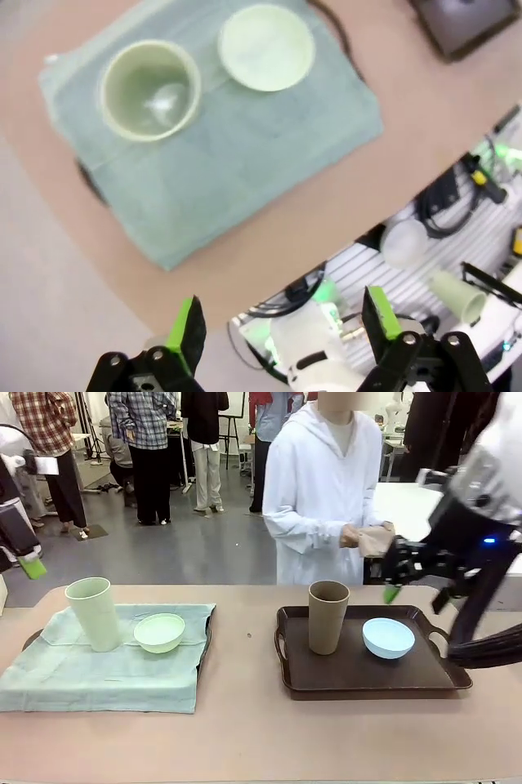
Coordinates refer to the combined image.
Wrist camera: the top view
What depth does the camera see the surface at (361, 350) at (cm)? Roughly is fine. roughly 71 centimetres
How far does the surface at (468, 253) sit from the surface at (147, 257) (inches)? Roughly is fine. roughly 32 inches
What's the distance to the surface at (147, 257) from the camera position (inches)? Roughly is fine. roughly 16 inches
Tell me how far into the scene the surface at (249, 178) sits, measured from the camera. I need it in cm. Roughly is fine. roughly 41 centimetres
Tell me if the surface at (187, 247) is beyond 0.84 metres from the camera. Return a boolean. false
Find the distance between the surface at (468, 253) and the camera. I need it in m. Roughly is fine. roughly 0.69 metres
